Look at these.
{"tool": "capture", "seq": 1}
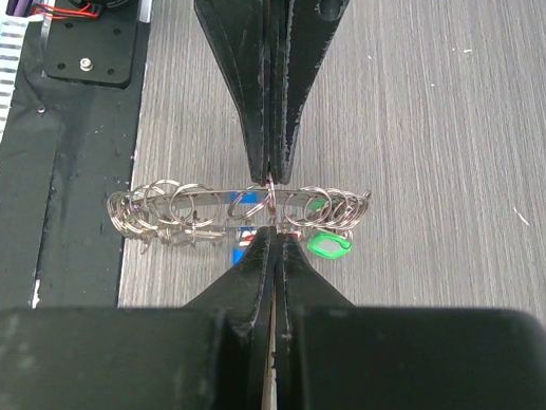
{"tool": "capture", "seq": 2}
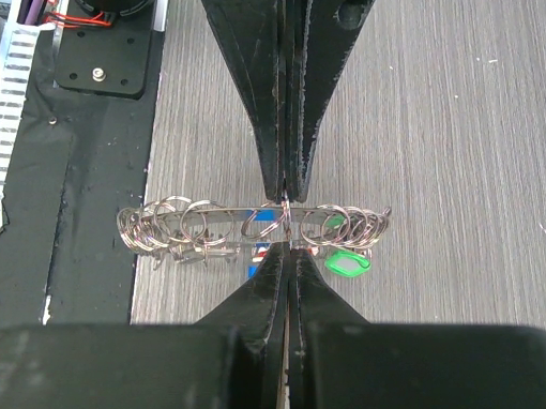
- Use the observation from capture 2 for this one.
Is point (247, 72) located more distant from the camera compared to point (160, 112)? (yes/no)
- no
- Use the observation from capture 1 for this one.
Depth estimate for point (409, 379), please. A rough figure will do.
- 31 millimeters
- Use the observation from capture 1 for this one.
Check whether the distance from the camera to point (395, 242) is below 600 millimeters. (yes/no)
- yes
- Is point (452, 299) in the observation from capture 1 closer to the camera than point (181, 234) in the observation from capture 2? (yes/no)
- no
